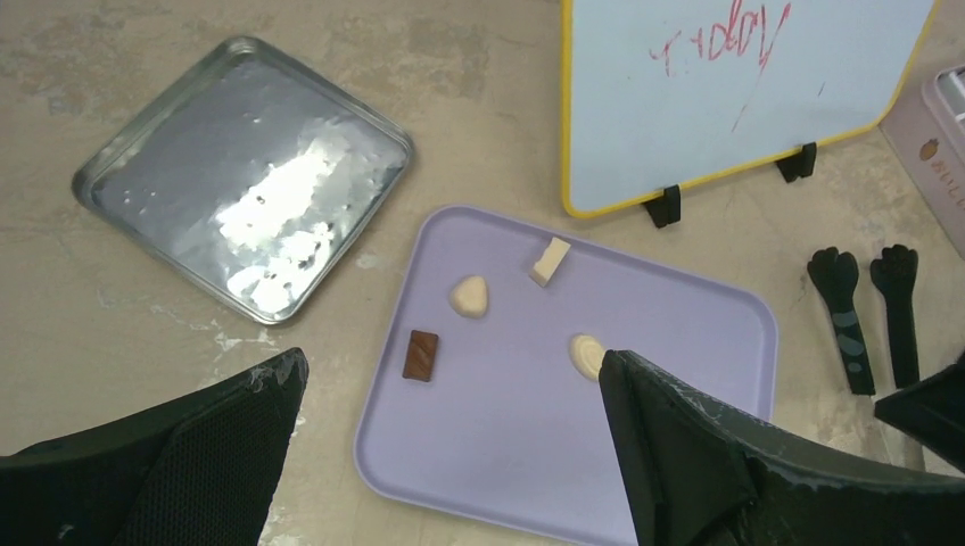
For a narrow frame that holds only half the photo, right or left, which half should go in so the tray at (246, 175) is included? Left
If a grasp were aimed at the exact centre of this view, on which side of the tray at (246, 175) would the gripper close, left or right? Right
